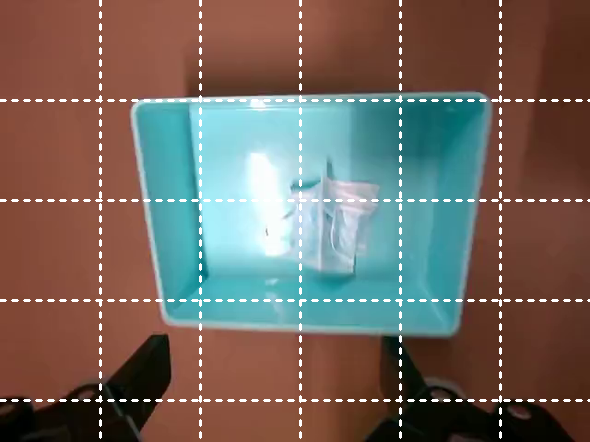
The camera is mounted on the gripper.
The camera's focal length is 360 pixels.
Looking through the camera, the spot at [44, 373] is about 57.5 centimeters away.
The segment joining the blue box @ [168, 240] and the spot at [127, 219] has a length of 11.0 centimeters.
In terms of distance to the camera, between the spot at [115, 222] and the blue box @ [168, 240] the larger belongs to the spot at [115, 222].
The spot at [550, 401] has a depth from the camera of 50.4 centimeters.
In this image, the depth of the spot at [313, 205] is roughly 44.4 centimeters.
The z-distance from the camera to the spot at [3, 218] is 49.2 centimeters.
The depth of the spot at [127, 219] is 47.6 centimeters.
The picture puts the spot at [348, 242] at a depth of 45.0 centimeters.
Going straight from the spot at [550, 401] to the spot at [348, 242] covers 37.7 centimeters.
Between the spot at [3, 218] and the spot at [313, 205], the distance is 43.2 centimeters.
